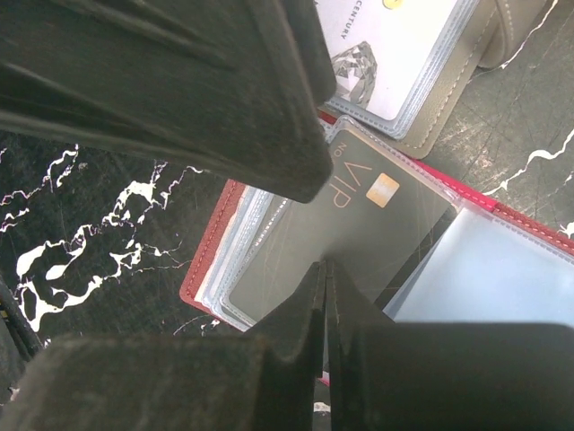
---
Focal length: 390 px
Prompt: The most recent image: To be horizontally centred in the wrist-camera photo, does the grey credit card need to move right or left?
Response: left

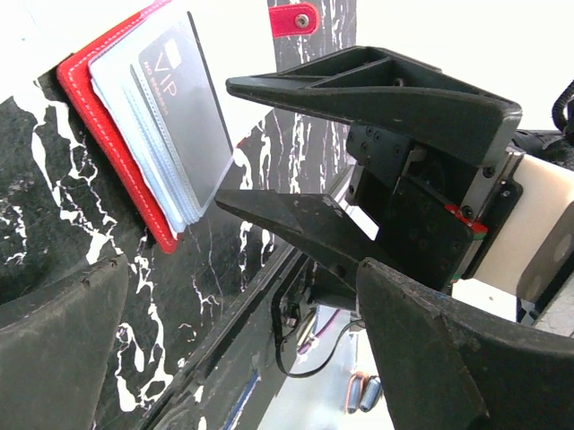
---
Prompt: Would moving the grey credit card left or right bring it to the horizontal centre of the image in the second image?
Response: right

